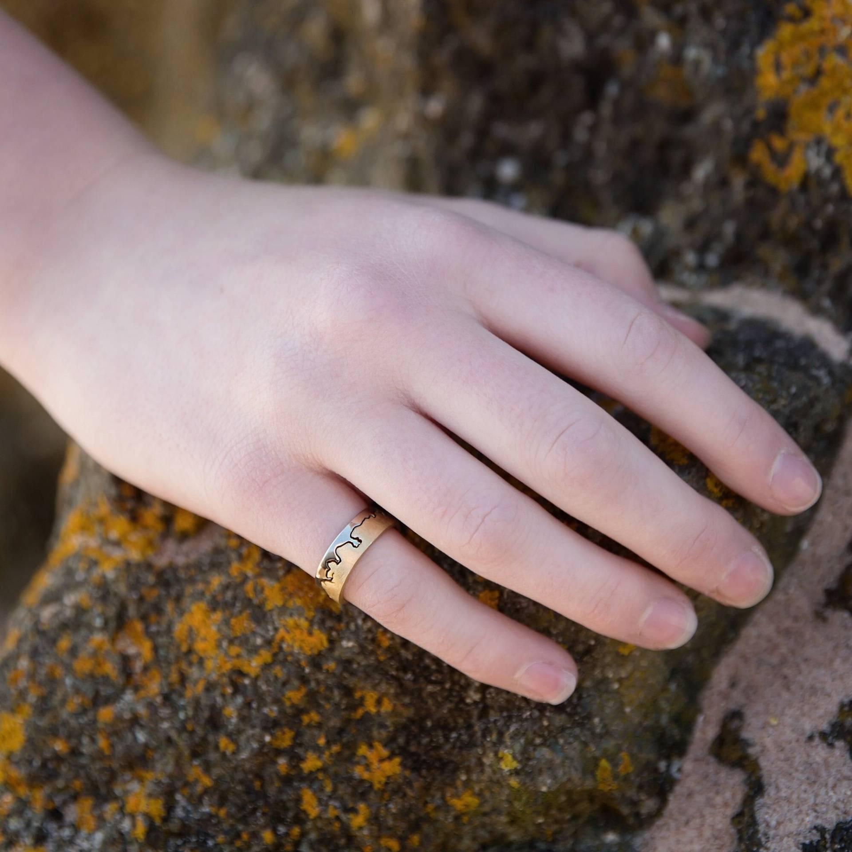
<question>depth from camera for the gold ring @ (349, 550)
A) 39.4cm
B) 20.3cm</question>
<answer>B</answer>
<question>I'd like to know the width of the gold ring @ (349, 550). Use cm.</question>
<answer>0.6cm</answer>
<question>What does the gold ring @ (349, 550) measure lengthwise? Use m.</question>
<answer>0.017m</answer>
